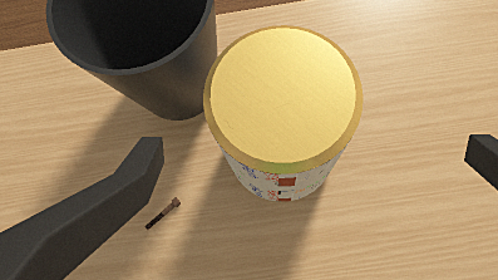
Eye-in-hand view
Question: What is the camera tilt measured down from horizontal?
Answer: 74 degrees.

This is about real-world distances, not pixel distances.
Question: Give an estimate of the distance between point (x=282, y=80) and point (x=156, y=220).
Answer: 15 cm.

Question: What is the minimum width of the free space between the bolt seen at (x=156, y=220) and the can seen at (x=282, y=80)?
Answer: 4 cm.

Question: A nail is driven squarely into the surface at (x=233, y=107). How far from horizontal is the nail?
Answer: 90 degrees.

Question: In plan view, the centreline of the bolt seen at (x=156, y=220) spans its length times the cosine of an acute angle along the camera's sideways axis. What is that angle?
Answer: 41 degrees.

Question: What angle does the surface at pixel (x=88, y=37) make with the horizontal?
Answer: 83 degrees.

